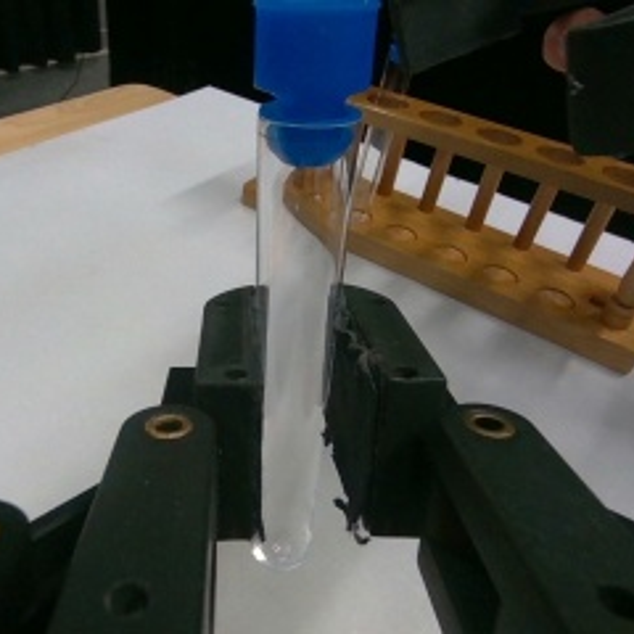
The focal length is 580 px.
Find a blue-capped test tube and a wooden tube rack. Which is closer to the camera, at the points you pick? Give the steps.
Blue-capped test tube: pixel (315, 33), depth ≈ 5.7 cm
Wooden tube rack: pixel (577, 305), depth ≈ 30.1 cm
Compare the depths: 5.7 < 30.1
Answer: blue-capped test tube
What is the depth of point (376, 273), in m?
0.33
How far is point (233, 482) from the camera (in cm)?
8.4
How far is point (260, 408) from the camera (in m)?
0.08
